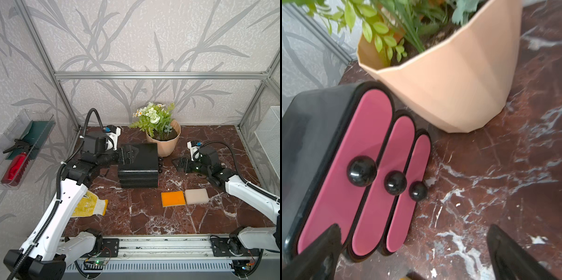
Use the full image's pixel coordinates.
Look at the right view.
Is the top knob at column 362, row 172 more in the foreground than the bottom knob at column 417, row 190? yes
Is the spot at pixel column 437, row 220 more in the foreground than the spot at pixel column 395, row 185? no
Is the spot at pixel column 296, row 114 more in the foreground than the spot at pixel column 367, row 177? no
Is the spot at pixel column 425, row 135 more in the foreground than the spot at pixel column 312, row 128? no
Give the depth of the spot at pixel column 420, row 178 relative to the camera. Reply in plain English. Approximately 26.9 cm.
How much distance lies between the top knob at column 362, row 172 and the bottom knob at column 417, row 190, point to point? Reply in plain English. That's roughly 11.1 cm.
